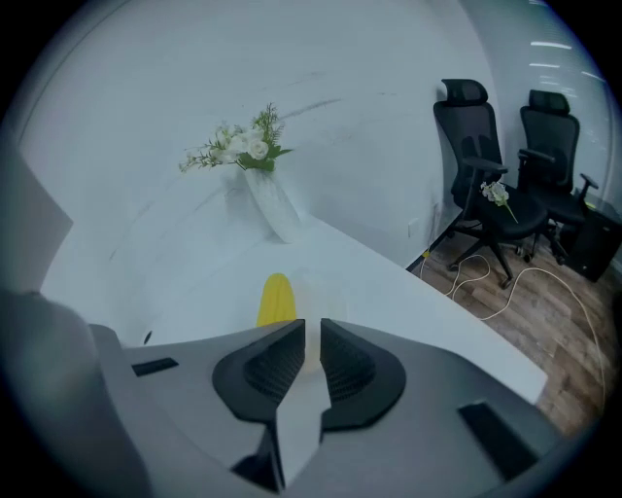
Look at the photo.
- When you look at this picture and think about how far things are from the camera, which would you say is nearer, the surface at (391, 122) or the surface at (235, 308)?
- the surface at (235, 308)
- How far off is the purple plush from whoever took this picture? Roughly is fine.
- no purple plush in view
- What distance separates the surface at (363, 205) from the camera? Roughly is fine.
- 0.60 m
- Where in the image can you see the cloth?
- no cloth visible
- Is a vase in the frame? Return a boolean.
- true
